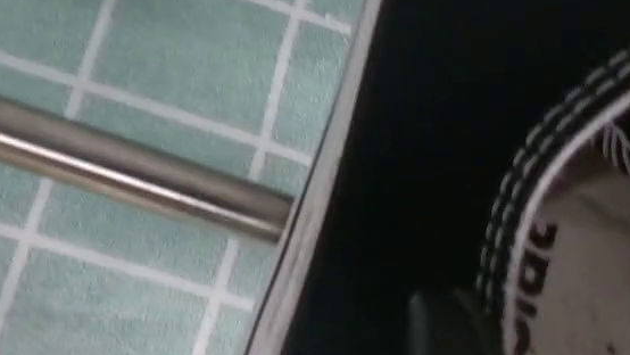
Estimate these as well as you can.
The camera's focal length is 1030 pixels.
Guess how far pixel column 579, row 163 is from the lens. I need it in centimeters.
16.6 cm
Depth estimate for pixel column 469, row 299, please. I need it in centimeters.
10.8 cm
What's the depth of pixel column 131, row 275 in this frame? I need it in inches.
9.7 in
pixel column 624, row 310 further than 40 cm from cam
No
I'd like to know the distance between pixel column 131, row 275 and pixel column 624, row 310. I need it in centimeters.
11.6 cm
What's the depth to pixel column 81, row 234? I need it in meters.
0.243 m
